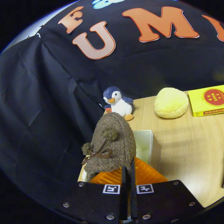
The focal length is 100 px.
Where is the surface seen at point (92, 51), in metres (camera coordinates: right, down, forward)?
(-0.160, -0.484, 0.592)

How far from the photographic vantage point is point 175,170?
250 mm

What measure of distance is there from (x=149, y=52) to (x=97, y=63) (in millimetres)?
377

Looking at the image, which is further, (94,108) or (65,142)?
(94,108)

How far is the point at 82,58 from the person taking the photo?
2.239 feet

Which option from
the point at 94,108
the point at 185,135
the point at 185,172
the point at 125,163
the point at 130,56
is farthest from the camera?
the point at 94,108

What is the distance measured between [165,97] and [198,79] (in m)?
0.34

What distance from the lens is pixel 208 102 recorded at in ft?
1.01

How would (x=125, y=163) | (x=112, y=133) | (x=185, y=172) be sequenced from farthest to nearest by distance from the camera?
(x=185, y=172) → (x=112, y=133) → (x=125, y=163)

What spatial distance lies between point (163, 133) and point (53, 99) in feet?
2.71

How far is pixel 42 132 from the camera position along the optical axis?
60.7cm

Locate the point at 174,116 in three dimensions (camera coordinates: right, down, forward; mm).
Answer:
(269, 19, 379)

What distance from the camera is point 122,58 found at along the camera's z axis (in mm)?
573

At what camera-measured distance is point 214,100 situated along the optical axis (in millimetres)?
285

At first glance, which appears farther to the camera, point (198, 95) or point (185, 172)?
point (198, 95)

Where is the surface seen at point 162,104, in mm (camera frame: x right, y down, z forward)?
(209, -36, 391)

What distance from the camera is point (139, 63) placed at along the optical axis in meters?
0.56

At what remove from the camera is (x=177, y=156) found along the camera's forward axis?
0.29 m

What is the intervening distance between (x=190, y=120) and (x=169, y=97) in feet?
0.52

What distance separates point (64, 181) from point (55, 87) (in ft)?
2.93

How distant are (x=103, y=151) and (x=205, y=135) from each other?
1.315ft

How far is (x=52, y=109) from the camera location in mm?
727

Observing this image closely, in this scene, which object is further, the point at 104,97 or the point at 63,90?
the point at 63,90
